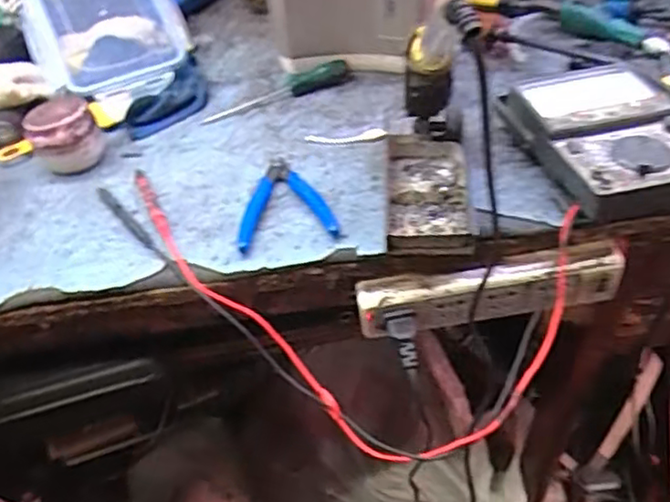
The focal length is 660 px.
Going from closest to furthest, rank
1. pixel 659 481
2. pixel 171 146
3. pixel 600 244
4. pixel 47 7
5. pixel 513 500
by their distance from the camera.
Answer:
pixel 600 244, pixel 171 146, pixel 47 7, pixel 513 500, pixel 659 481

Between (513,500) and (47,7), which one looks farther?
(513,500)

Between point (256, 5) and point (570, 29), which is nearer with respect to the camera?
point (570, 29)

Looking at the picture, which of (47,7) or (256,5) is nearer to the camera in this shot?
(47,7)

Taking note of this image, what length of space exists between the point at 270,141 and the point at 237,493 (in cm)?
65.2

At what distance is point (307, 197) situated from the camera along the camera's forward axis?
54.9 cm

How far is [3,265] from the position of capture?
53.6 cm

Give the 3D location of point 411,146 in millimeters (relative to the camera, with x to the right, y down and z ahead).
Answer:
(67, -92, 578)

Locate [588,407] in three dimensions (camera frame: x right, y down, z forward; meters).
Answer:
(0.413, 0.255, 1.074)

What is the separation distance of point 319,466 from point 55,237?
0.598 meters

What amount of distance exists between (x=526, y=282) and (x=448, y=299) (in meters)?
0.063

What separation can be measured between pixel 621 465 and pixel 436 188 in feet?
2.582

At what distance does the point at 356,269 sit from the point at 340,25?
0.310 metres

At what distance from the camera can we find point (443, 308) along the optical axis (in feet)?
1.765

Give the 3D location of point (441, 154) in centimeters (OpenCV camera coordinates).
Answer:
(9.2, -8.3, 57.0)

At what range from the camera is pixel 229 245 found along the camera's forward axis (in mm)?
528

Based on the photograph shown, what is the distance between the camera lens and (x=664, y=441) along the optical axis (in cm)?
107.6

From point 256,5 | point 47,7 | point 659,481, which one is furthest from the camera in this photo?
point 659,481

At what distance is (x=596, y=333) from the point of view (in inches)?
26.43

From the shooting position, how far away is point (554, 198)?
53.1 cm

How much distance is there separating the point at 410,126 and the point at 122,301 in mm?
288

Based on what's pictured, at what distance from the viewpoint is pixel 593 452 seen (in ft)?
3.561

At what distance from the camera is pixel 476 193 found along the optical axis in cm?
53.2
